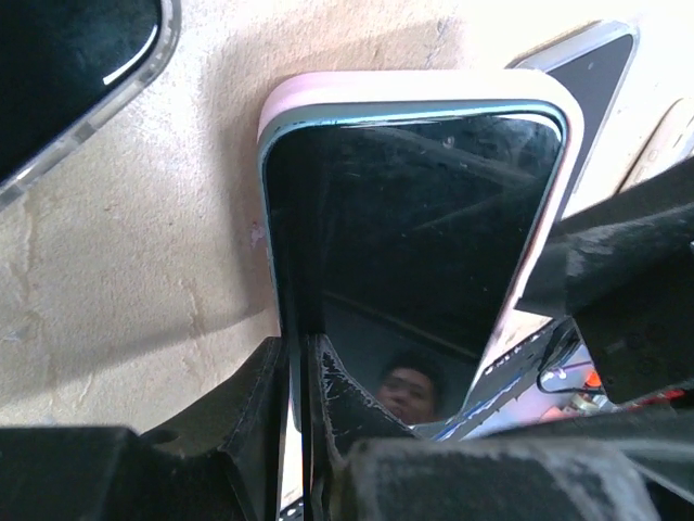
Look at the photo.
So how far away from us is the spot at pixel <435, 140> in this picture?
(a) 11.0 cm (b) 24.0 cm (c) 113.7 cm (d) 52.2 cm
a
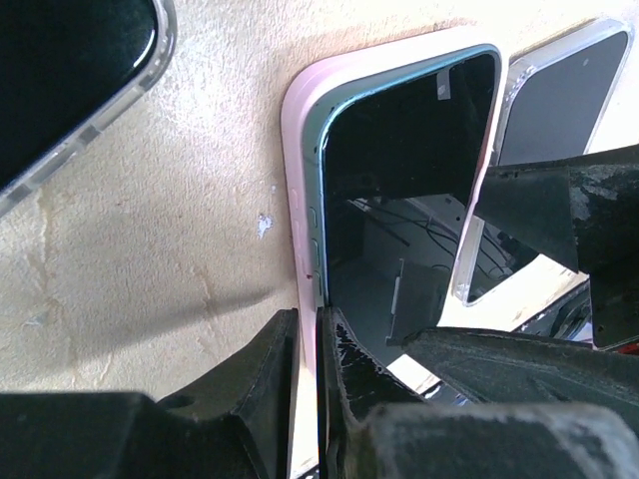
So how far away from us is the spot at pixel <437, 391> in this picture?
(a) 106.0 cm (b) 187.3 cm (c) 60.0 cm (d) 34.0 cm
d
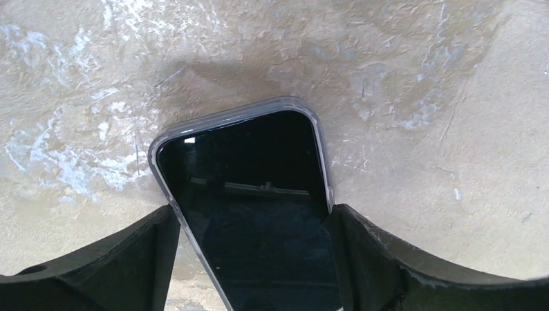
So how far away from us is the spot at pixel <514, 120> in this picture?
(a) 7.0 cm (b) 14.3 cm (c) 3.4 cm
b
